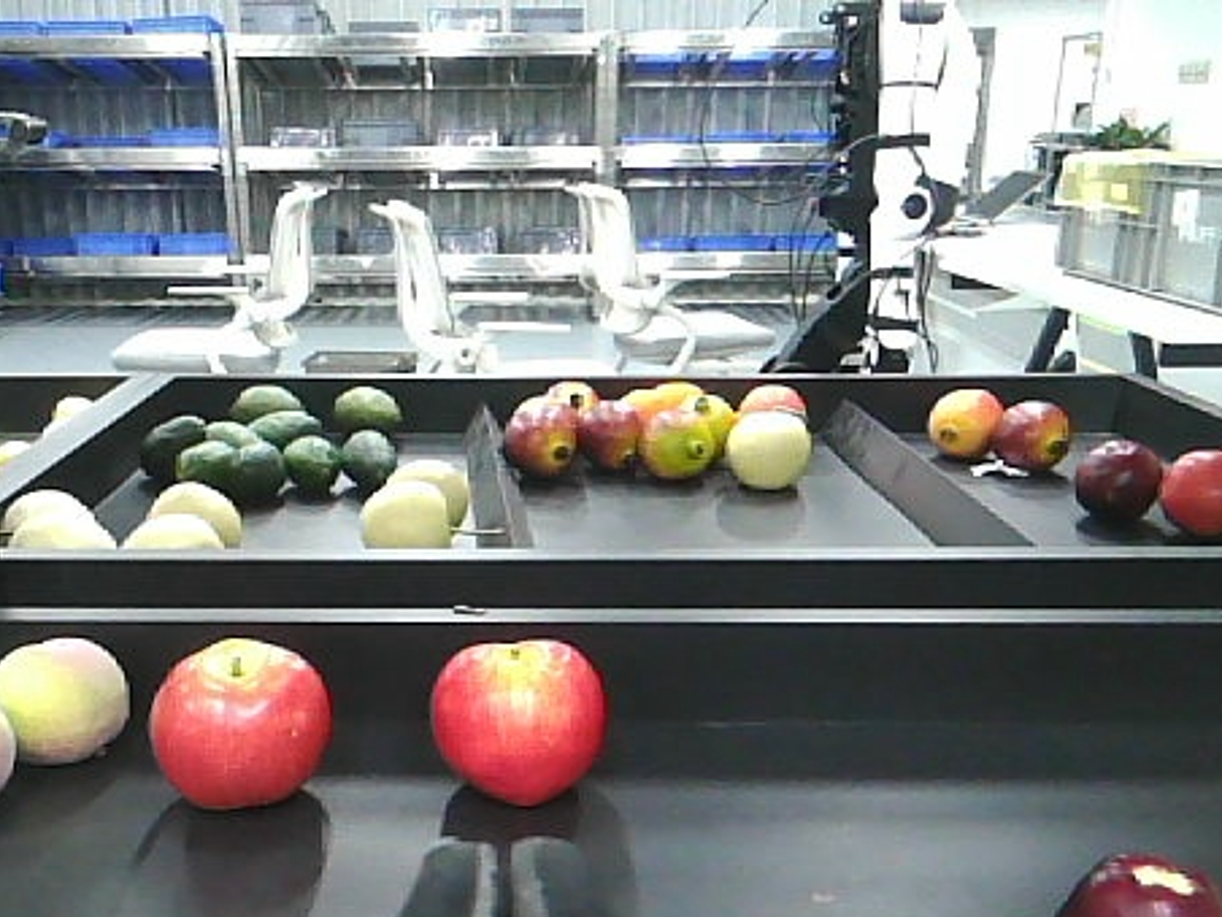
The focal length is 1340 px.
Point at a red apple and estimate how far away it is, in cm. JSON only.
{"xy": [520, 710], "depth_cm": 72.1}
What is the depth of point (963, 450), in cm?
146.3
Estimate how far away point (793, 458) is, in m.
1.35
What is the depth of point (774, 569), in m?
0.94
